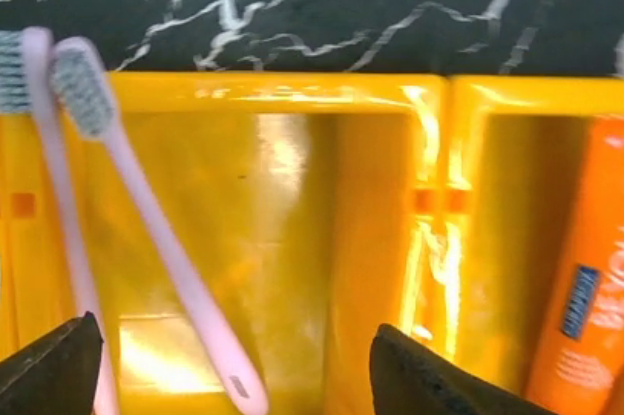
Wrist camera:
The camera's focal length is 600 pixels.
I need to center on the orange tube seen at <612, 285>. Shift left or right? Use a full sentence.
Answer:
To grasp the orange tube seen at <612, 285>, the jaws have to slide right.
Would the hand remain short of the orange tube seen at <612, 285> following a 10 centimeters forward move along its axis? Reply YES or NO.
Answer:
NO.
